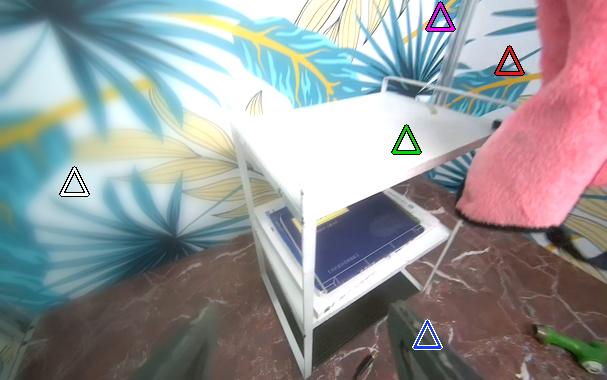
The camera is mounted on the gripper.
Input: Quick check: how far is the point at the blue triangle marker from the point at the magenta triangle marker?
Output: roughly 80.9 centimetres
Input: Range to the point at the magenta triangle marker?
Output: roughly 60.1 centimetres
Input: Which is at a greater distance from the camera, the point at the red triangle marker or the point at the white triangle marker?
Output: the point at the red triangle marker
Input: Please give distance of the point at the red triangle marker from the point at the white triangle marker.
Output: roughly 103.2 centimetres
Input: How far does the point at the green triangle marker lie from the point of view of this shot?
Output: roughly 24.1 centimetres
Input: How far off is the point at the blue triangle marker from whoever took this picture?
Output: roughly 7.4 centimetres
